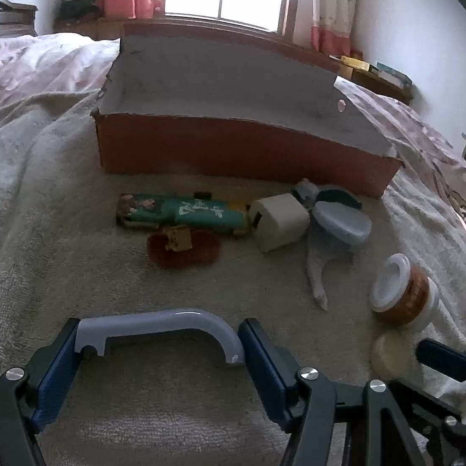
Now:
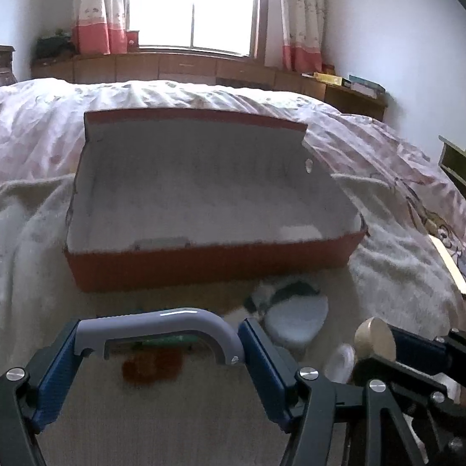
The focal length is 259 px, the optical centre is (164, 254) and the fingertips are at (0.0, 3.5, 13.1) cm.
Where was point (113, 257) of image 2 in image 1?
[148, 119]
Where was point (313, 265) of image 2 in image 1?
[352, 186]
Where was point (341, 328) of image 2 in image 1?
[383, 252]
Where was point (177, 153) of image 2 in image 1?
[213, 74]
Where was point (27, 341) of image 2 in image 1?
[31, 215]
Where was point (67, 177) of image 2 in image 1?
[94, 90]
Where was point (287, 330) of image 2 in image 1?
[338, 222]
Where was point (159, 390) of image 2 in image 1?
[189, 283]
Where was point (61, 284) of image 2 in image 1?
[81, 169]
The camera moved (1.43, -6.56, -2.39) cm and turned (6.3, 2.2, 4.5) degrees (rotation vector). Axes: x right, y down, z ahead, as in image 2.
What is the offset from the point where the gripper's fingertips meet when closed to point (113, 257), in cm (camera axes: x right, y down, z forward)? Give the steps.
In image 1: (148, 119)
Lens distortion: too large to triangulate
Depth ~ 17.3 cm
Right of the camera = (x - centre x) * depth / focal length = (113 - 164) * 17.3 / 259 = -3.4 cm
Down from the camera = (y - centre y) * depth / focal length = (257 - 254) * 17.3 / 259 = 0.2 cm
Offset = (right, down, depth) - fingertips = (-3.4, 0.2, 17.3) - (0.0, 3.5, 13.1) = (-3.4, -3.3, 4.2) cm
If I closed now, would that point be between the fingertips? no
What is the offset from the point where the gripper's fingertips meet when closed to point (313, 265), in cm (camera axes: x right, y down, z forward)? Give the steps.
In image 1: (352, 186)
Lens distortion: too large to triangulate
Depth ~ 21.8 cm
Right of the camera ~ 14.3 cm
Down from the camera ~ 1.0 cm
Offset = (right, down, depth) - fingertips = (14.3, 1.0, 21.8) - (0.0, 3.5, 13.1) = (14.3, -2.5, 8.7) cm
If I closed now, would that point be between the fingertips? no
